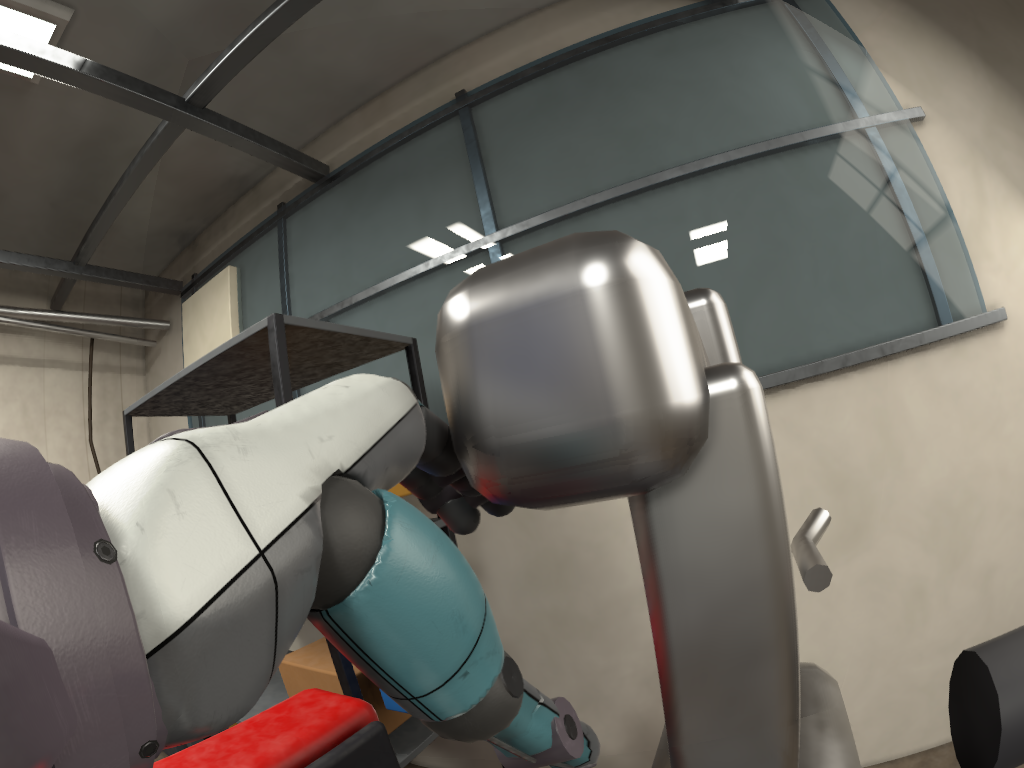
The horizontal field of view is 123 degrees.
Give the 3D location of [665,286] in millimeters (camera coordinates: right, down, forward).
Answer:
(50, -32, 149)

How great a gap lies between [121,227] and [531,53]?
3.231 metres

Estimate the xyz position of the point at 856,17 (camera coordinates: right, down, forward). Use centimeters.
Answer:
(156.8, -166.8, 131.0)

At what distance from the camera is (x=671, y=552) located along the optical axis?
160mm

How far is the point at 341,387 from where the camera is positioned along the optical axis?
5.03 inches

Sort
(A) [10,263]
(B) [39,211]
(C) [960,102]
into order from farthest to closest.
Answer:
(B) [39,211] → (A) [10,263] → (C) [960,102]

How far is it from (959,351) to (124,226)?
500.6 cm

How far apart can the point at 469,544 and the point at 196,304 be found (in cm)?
268.2

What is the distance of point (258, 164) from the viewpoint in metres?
2.697

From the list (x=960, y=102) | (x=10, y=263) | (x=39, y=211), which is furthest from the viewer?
(x=39, y=211)

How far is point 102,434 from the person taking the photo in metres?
3.096

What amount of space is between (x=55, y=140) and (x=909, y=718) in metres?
5.222

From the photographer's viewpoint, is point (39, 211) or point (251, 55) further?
point (39, 211)

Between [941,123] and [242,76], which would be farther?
[242,76]

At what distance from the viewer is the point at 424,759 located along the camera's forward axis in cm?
215.7

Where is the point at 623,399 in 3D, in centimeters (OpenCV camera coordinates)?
(3.4, 0.5, 14.2)

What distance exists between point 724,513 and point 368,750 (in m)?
0.856

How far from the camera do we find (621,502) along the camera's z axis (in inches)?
69.97

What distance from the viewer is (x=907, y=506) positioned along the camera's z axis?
4.249ft

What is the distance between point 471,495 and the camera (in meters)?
0.223

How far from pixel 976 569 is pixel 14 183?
5.451 meters

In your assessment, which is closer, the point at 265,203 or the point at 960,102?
the point at 960,102

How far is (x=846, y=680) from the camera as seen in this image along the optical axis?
132.4cm
